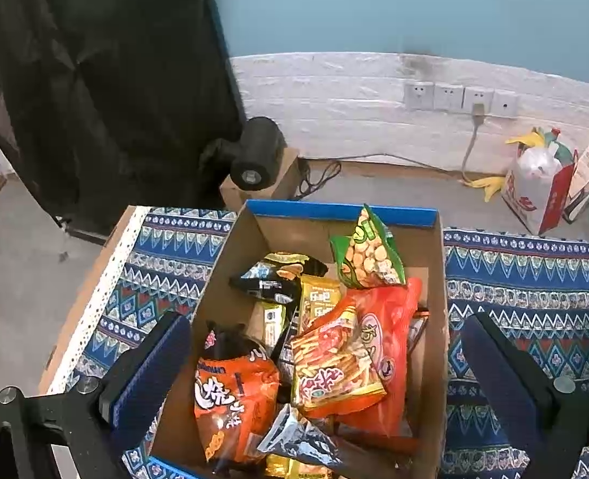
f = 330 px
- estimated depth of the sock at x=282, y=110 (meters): can't see any sock
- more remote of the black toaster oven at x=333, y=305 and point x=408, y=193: not in frame
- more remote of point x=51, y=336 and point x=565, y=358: point x=51, y=336
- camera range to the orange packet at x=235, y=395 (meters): 0.285
